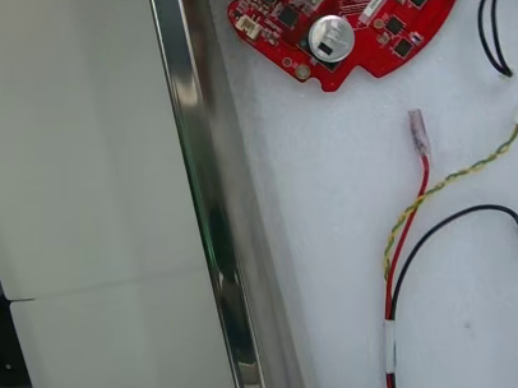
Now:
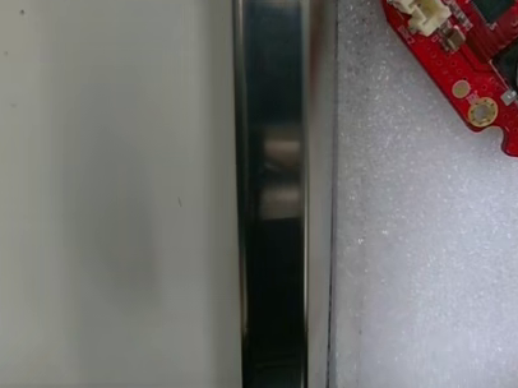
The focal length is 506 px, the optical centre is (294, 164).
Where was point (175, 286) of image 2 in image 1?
[177, 206]
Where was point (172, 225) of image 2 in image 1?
[169, 170]
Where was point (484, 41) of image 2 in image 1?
[290, 36]
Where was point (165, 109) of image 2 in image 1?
[154, 108]
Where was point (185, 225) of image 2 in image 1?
[176, 169]
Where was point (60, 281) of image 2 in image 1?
[117, 215]
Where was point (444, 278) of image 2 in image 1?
[316, 169]
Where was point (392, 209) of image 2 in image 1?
[276, 134]
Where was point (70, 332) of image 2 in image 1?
[126, 245]
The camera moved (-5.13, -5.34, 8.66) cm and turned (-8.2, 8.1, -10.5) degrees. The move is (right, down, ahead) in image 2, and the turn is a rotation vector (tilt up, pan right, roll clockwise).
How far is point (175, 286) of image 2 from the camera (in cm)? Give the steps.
Match in image 1: (177, 206)
Lens distortion: small
Corrected for the turn = (177, 206) rotated by (8.2, -8.1, 10.5) degrees = (99, 104)
Disparity in y = 104 - 286 = -182 px
Pixels from centre = 104 - 164 = -60 px
Depth = (focal length * move down - pixels from centre * move ahead) / disparity = (506 * (-5.34) - (-60) * 8.66) / (-182) = (-2702.04 - (-519.6)) / (-182) = -2182.44 / (-182) = 12.0 cm
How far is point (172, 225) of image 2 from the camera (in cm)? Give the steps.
Match in image 1: (169, 170)
Lens distortion: small
Corrected for the turn = (169, 170) rotated by (8.2, -8.1, 10.5) degrees = (96, 65)
Disparity in y = 65 - 225 = -160 px
Pixels from centre = 65 - 164 = -99 px
Depth = (focal length * move down - pixels from centre * move ahead) / disparity = (506 * (-5.34) - (-99) * 8.66) / (-160) = (-2702.04 - (-857.34)) / (-160) = -1844.7 / (-160) = 11.5 cm
